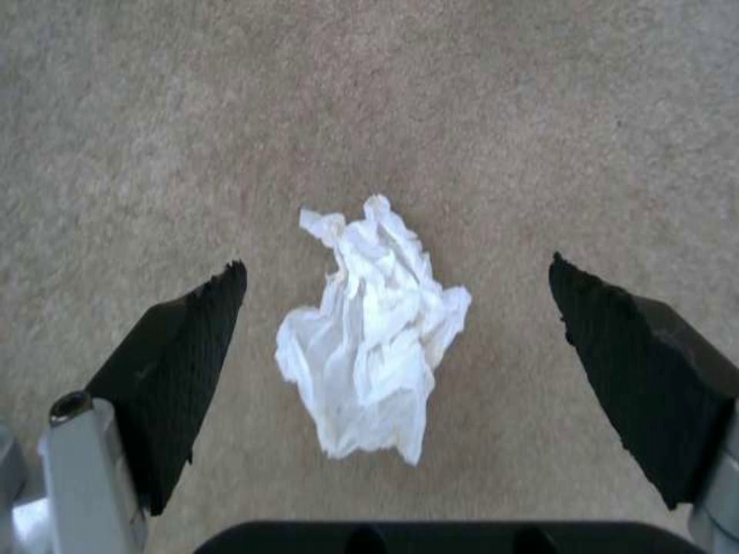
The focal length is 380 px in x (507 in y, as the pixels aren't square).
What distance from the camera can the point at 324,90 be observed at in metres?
0.253

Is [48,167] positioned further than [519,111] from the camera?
Yes

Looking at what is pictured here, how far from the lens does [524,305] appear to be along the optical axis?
211 mm

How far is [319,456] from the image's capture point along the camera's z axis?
0.734 feet

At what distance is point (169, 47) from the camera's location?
285mm

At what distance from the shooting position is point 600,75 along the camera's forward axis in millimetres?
217

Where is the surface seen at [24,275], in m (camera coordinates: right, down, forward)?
(-0.267, -0.002, 0.287)

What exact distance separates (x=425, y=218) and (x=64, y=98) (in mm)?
301

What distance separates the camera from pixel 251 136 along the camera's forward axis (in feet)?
0.855

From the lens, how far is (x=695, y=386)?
0.230 feet

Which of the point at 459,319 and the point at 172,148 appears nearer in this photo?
the point at 459,319

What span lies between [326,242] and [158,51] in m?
0.191

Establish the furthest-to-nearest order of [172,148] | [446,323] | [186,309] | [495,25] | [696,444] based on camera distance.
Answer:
[172,148]
[495,25]
[446,323]
[186,309]
[696,444]

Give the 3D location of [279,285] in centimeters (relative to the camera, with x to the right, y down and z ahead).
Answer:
(-5.8, 0.4, 24.2)

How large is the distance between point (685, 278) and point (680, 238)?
16 millimetres

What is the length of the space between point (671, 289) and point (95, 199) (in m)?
0.380

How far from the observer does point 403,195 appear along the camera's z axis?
9.16 inches

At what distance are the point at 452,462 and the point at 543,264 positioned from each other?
98mm

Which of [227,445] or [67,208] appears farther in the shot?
[67,208]

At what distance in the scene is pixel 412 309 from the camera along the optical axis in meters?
0.202

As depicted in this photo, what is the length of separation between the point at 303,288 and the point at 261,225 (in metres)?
0.046

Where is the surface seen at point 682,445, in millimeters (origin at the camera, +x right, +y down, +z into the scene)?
(61, 25, 73)

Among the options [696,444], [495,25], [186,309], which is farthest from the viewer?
[495,25]
